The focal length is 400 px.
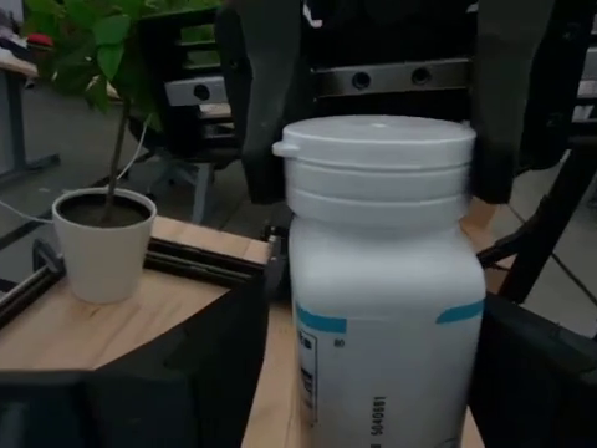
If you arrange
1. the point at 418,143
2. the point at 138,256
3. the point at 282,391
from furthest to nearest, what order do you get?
the point at 138,256, the point at 282,391, the point at 418,143

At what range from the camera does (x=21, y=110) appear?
2.630m

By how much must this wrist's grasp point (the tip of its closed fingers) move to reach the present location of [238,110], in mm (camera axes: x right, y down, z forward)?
(-40, -64, 49)

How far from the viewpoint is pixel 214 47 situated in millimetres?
157

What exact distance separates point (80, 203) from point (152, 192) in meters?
2.397

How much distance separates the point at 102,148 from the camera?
3446 millimetres

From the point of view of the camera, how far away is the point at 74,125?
12.370 feet

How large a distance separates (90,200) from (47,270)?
0.420 ft

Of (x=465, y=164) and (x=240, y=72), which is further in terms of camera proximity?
(x=240, y=72)

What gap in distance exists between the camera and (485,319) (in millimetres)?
80

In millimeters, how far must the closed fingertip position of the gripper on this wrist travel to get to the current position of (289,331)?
569

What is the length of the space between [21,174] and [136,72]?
284.2 cm

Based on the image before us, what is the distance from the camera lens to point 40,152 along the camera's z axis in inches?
122.70

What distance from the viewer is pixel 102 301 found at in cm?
62.1

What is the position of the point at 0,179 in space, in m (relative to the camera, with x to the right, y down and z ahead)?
(-1.862, -0.277, 2.625)

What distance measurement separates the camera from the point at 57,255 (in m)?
0.655

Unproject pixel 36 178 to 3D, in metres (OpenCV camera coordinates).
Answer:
(-1.731, -0.301, 2.766)

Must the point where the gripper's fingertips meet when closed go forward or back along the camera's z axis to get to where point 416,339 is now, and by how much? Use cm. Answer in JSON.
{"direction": "back", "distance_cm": 3.2}

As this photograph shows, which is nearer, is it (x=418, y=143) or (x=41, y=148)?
(x=418, y=143)

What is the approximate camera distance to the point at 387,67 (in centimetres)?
14.3

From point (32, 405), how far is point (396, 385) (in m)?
0.065

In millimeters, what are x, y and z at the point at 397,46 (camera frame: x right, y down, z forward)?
(37, -66, 147)

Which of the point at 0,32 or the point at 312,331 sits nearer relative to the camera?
the point at 312,331

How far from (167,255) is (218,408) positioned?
28.30 inches

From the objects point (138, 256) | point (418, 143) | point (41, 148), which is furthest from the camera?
point (41, 148)

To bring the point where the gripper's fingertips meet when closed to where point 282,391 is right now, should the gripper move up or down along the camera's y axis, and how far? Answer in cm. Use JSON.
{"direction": "down", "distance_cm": 20.7}

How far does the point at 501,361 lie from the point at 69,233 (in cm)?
59.3
